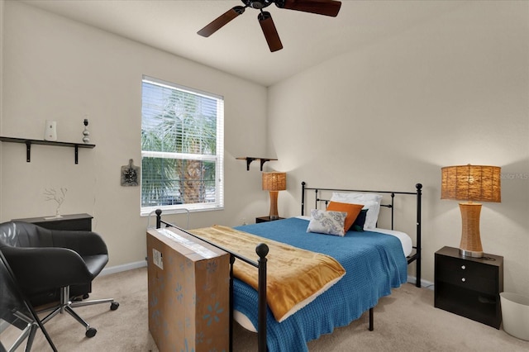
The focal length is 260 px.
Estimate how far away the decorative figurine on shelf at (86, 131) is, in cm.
282.0
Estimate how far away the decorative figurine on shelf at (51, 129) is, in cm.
258.8
